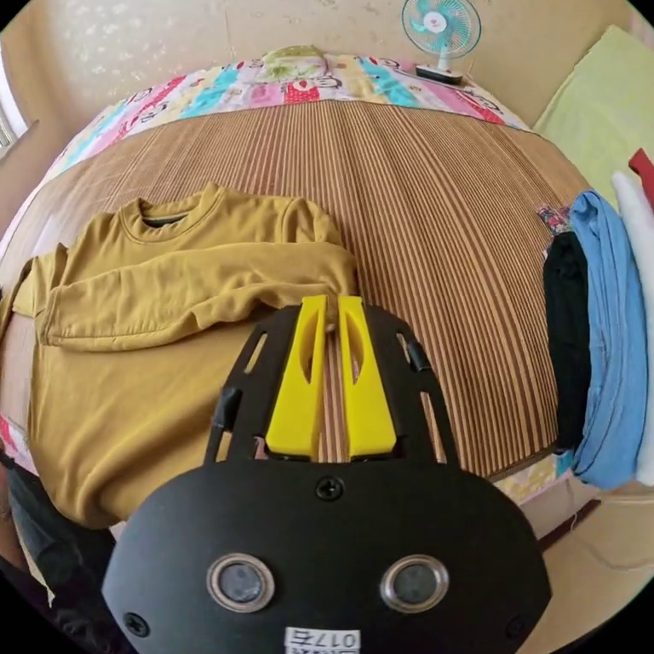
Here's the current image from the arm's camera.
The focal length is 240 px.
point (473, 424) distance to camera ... 21 centimetres
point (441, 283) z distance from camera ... 27 centimetres
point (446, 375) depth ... 23 centimetres
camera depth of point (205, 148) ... 38 centimetres
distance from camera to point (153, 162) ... 37 centimetres
